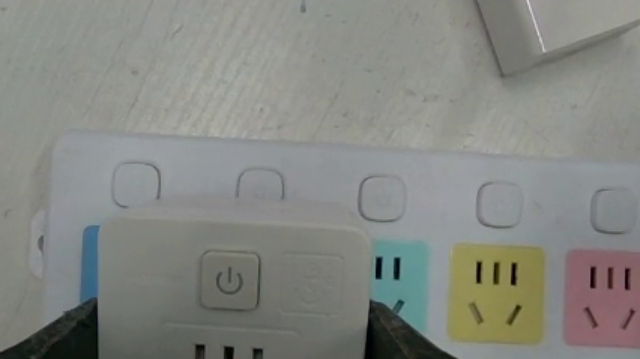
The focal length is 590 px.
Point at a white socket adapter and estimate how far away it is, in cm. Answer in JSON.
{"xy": [232, 299], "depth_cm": 12.5}
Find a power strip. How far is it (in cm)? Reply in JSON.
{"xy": [543, 266], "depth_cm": 20.7}
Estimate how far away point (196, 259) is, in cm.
12.6
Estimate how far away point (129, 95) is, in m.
0.228
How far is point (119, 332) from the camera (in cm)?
12.8
